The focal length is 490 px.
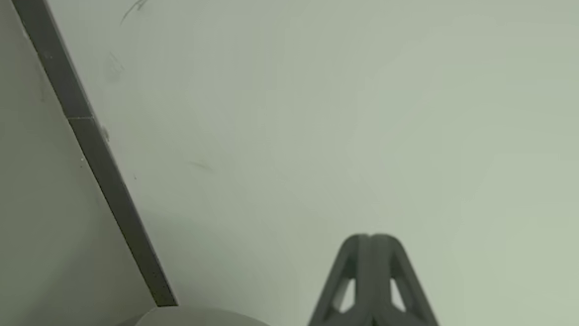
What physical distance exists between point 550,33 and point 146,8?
418 mm

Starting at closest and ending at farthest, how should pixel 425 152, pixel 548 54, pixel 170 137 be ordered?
pixel 548 54, pixel 425 152, pixel 170 137

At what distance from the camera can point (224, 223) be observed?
675 mm

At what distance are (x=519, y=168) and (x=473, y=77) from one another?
122 mm

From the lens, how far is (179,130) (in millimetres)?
619

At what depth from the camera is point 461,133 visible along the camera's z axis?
20.21 inches

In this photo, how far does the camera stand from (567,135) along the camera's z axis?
0.481m

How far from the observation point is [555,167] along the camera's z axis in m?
0.504

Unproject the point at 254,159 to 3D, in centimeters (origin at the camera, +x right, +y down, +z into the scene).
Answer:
(-4.0, -0.4, 60.9)

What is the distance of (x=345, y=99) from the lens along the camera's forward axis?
53.7cm

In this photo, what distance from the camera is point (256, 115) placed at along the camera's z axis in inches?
22.76

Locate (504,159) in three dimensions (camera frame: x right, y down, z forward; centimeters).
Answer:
(23.9, -0.4, 51.4)

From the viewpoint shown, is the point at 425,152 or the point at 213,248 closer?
the point at 425,152

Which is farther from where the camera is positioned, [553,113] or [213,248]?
[213,248]

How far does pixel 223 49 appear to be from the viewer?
55.0 centimetres

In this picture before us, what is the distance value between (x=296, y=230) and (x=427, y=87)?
0.856ft

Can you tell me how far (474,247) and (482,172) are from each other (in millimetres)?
113

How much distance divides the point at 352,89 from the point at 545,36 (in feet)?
0.671

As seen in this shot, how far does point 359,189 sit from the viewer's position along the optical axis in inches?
23.10

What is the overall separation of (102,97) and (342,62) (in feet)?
0.977

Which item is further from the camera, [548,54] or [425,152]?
[425,152]

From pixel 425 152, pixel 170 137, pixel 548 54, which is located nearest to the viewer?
pixel 548 54

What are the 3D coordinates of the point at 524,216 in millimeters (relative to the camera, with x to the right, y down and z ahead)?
(282, 65, 548)
